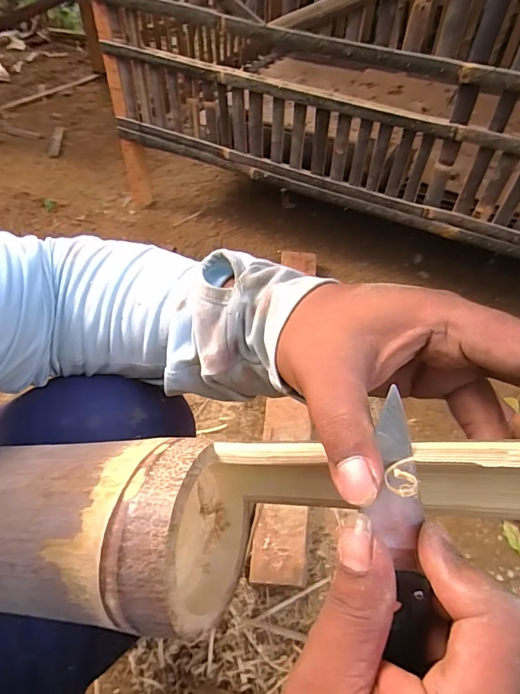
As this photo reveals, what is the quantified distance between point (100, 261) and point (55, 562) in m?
0.190

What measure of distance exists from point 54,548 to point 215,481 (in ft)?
0.262

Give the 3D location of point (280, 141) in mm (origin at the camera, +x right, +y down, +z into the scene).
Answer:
(44, -438, 918)

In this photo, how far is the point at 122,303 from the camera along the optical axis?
0.919 ft

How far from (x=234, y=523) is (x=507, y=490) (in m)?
0.131

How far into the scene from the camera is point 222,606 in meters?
0.204

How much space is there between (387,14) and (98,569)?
0.842 metres

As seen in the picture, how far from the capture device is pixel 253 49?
1477 millimetres

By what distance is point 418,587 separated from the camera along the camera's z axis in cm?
17.9

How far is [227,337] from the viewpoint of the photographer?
9.53 inches

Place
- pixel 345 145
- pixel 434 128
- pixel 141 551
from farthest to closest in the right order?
1. pixel 345 145
2. pixel 434 128
3. pixel 141 551

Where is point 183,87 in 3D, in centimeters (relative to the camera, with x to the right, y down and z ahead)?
(-16.3, -55.9, 92.8)

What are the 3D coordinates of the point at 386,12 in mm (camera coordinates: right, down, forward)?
(201, -531, 680)

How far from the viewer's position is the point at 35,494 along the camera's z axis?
0.201 metres

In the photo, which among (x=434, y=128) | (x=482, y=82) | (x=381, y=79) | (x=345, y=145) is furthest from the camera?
(x=381, y=79)

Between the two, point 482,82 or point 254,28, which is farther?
point 254,28

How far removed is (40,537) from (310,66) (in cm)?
160.5

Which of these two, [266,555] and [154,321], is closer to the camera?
[154,321]

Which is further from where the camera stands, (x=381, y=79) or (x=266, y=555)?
(x=381, y=79)

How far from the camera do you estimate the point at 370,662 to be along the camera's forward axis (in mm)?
155

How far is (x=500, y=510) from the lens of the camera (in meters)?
0.189

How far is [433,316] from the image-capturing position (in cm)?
18.4

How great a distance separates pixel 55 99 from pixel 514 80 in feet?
5.446
